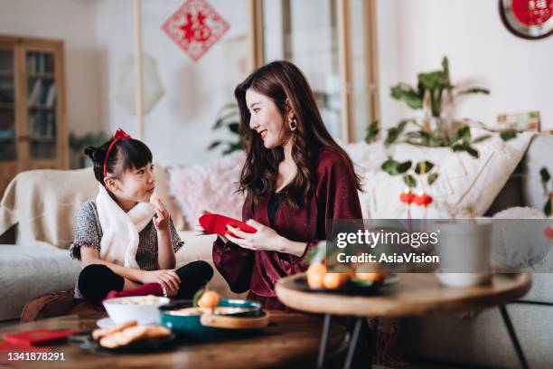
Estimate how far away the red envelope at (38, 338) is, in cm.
125.5
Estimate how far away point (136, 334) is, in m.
1.16
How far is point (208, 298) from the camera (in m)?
1.29
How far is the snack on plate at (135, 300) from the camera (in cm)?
137.6
